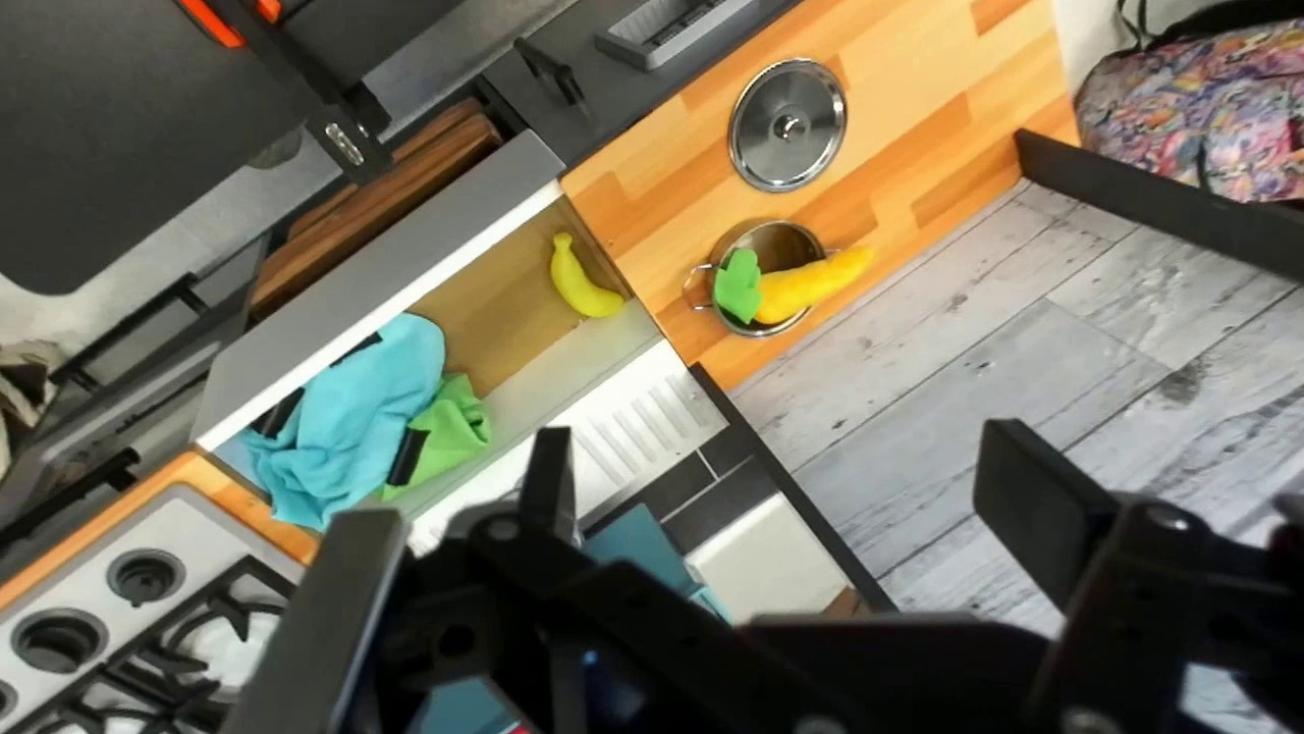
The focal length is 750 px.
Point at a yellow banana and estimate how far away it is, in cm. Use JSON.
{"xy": [584, 279], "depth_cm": 67.9}
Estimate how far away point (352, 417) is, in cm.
64.3
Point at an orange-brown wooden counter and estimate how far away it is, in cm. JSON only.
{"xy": [917, 92], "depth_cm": 59.9}
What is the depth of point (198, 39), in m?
0.314
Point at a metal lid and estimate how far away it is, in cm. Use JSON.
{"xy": [786, 124], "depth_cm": 57.3}
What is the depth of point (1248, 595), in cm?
11.1
